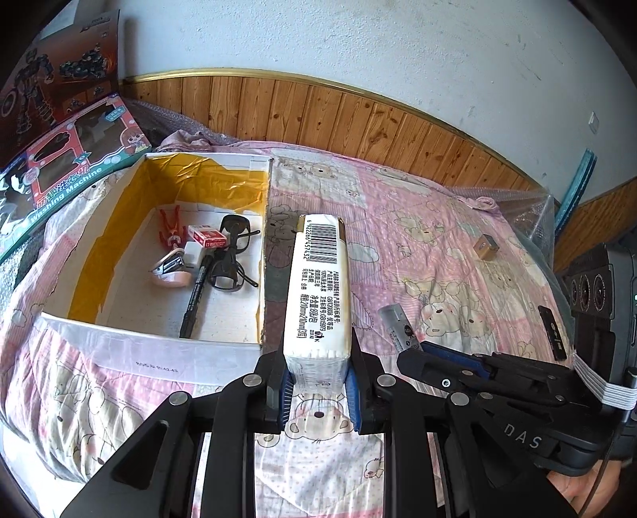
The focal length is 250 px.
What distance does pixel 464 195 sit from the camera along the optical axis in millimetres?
756

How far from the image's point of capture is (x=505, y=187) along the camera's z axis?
71.9cm

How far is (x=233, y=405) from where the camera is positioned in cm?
6.4

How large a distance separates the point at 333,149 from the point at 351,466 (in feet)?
2.424

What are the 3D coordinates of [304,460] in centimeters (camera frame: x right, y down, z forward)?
(-1.5, 20.0, 20.0)

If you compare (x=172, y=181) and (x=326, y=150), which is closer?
(x=172, y=181)

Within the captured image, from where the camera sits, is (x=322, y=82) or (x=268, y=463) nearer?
(x=268, y=463)

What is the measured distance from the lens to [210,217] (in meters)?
0.402

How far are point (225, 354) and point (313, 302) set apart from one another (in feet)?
0.376

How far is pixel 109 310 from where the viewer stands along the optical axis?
243 mm

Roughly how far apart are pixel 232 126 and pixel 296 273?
2.276ft

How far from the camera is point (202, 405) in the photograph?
0.219ft

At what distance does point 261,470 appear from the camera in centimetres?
18.3

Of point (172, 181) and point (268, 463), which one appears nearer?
point (268, 463)

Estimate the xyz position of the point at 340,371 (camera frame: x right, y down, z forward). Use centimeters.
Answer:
(0.8, 3.7, 8.4)

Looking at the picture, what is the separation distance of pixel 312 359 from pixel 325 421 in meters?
0.215

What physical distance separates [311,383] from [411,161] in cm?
77.3

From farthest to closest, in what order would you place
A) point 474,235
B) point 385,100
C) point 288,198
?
1. point 474,235
2. point 385,100
3. point 288,198

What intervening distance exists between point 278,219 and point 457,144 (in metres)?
0.634

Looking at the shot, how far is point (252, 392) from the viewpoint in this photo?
0.238 feet

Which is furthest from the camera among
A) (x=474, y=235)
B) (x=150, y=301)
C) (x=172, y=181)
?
(x=474, y=235)

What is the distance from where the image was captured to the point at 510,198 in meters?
0.733

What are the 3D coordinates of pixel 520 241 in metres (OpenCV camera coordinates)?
(0.795, -0.113, 0.718)
